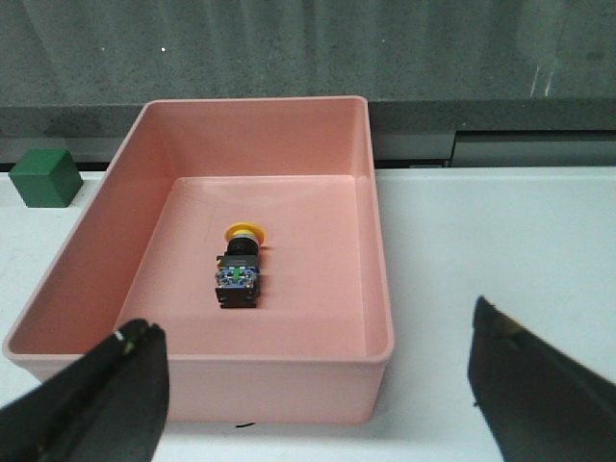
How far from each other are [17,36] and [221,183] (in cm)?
42.0

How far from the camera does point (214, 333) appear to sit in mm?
411

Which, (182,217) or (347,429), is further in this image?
(182,217)

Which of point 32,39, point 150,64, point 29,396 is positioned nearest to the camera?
point 29,396

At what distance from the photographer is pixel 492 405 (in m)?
0.104

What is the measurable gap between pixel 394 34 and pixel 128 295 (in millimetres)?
488

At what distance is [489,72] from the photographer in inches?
22.07

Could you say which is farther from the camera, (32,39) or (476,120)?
(32,39)

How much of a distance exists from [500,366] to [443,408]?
28.5 centimetres

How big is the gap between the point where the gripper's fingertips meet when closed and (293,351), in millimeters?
289

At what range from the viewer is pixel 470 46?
62.0cm

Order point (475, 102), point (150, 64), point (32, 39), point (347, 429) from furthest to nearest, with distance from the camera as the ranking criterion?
point (32, 39), point (150, 64), point (475, 102), point (347, 429)

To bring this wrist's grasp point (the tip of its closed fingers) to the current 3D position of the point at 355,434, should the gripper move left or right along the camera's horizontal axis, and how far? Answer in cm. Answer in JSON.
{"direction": "right", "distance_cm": 3.4}

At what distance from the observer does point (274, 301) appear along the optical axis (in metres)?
0.435

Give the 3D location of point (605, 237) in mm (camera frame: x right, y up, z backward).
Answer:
(301, -17, -478)

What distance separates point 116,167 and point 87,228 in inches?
2.96

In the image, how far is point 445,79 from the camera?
552 millimetres

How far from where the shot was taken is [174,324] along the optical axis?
420mm

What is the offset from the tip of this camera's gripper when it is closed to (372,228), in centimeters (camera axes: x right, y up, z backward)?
(5.0, 2.5, -25.8)

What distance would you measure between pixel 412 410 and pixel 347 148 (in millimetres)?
294

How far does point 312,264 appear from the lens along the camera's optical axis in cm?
46.6

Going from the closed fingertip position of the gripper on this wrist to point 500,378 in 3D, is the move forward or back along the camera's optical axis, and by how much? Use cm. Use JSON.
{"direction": "back", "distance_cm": 1.7}

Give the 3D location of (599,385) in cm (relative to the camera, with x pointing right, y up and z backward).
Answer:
(4.8, -2.7, -7.8)

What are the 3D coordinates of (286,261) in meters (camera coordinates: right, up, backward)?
(-0.018, -0.041, -0.471)

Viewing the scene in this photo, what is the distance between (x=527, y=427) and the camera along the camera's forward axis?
0.089 metres

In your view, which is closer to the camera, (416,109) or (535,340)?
(535,340)

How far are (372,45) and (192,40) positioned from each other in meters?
0.252
